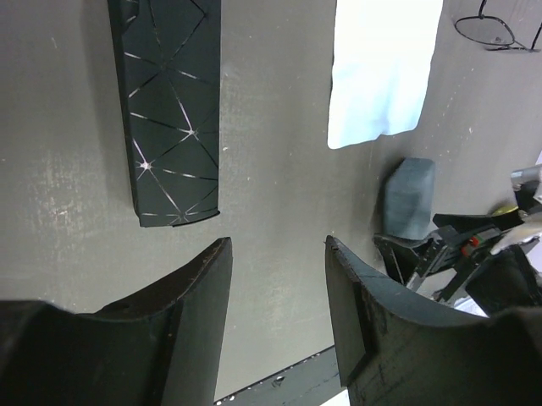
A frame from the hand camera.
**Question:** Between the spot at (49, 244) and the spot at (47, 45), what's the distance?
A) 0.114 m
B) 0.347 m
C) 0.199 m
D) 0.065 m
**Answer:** A) 0.114 m

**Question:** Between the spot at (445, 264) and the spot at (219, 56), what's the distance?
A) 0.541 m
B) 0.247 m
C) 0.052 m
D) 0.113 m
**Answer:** B) 0.247 m

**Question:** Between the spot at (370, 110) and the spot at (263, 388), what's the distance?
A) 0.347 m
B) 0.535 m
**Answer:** A) 0.347 m

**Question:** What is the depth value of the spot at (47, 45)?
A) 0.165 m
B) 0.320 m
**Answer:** A) 0.165 m

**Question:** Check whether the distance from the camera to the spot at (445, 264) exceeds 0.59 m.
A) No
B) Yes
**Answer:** A) No

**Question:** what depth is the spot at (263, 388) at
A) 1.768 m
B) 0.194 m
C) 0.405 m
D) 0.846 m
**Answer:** C) 0.405 m

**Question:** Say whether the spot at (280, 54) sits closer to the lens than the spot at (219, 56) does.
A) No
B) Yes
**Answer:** A) No

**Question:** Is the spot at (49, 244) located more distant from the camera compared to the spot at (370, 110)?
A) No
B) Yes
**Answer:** A) No

